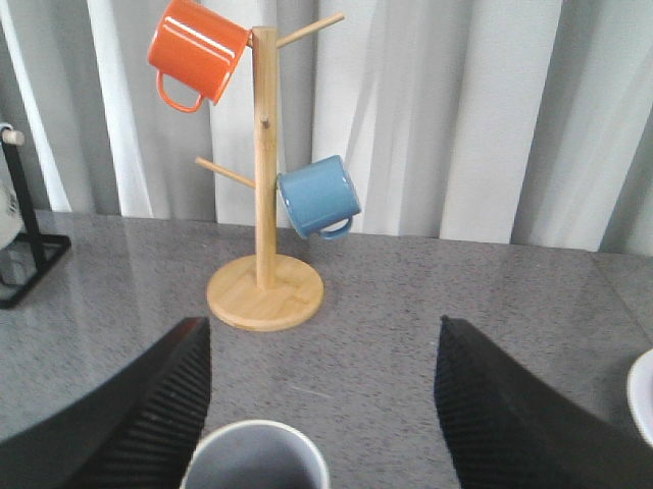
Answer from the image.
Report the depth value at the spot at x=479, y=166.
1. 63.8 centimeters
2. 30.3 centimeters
1
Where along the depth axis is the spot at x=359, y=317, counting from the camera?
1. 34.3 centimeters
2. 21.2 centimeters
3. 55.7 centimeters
3
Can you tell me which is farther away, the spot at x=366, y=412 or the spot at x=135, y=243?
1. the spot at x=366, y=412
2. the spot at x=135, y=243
2
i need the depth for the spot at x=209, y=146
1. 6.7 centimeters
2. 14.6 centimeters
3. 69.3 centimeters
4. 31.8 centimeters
3
